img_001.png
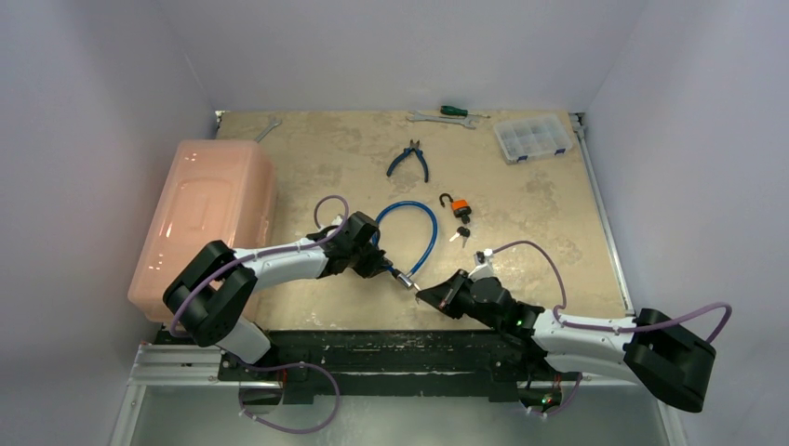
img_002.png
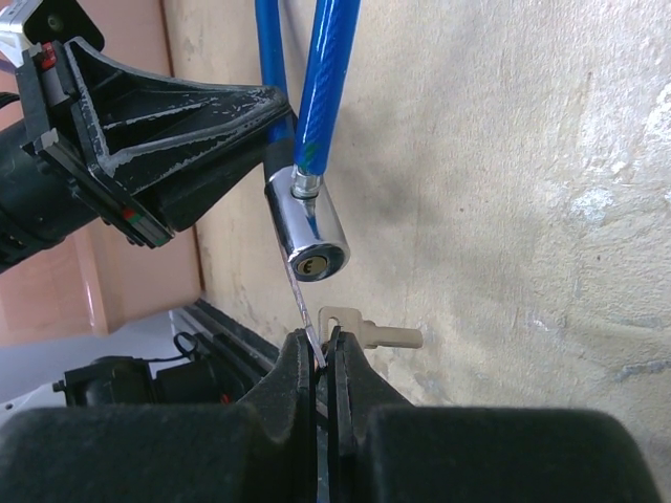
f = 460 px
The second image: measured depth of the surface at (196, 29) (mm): 389
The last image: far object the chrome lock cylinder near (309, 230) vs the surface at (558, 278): chrome lock cylinder near (309, 230)
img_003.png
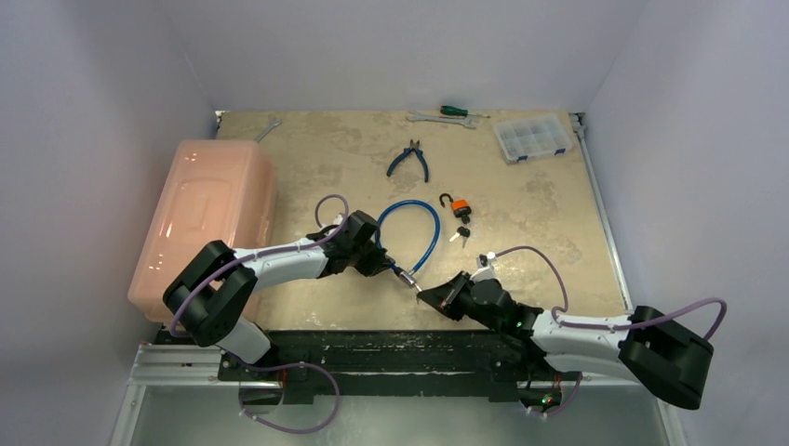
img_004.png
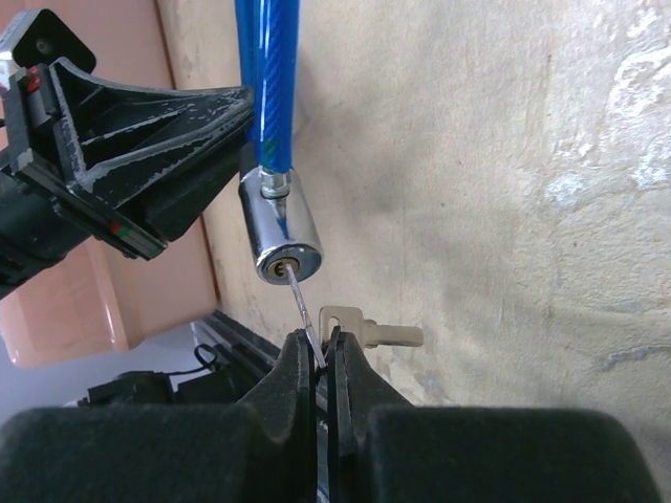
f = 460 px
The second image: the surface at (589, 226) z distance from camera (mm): 122
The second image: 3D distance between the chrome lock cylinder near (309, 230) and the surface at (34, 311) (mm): 394
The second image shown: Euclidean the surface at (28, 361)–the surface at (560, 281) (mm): 747
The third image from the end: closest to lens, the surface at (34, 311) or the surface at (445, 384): surface at (445, 384)
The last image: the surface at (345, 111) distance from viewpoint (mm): 202
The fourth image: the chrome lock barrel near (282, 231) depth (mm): 156
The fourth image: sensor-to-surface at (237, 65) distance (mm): 309
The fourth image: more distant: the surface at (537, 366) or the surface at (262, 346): surface at (262, 346)
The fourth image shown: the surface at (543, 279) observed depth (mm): 129
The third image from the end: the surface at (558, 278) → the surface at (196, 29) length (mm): 372
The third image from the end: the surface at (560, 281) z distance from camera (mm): 133
